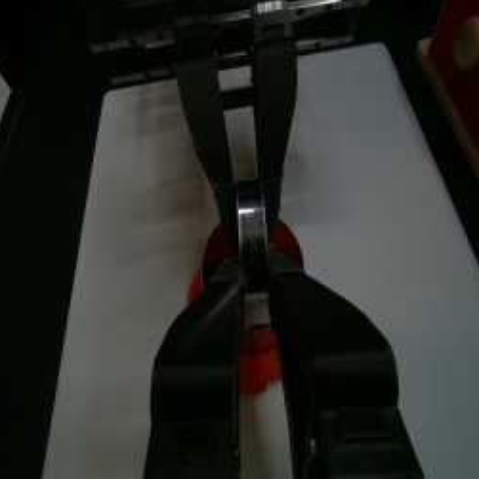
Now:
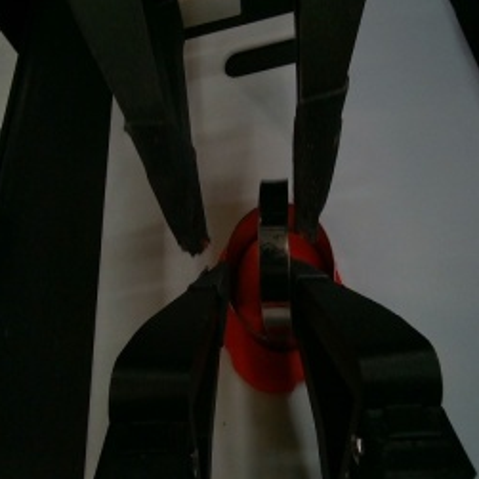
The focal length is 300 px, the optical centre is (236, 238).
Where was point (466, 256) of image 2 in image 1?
[403, 270]
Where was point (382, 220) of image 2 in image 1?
[333, 237]
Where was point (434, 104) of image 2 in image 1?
[379, 145]
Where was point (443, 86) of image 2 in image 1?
[387, 133]
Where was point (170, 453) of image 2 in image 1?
on the gripper
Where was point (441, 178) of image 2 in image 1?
[384, 205]
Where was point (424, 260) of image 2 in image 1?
[368, 272]
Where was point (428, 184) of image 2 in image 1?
[373, 209]
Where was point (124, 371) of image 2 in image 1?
on the gripper
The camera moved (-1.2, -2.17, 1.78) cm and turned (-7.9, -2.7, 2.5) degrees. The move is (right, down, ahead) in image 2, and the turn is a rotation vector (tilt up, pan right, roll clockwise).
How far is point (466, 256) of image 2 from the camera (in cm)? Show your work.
Same point in image 1: (403, 270)
Lens distortion: small, but non-square pixels can throw off triangulation
Estimated depth ≈ 15.5 cm
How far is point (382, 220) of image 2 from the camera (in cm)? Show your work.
Same point in image 1: (333, 237)
Lens distortion: small
Corrected for the turn = (333, 237) rotated by (7.9, 2.7, -2.5) degrees = (349, 190)
Shift in x = 349 − 382 = -33 px
Pixels from centre = 349 − 236 = 113 px
Depth = (focal length × move right − pixels from centre × move ahead) ÷ shift = (300 × (-1.2) − 113 × 1.78) ÷ (-33) = (-360 − 201.14) ÷ (-33) = -561.14 ÷ (-33) = 17.0 cm
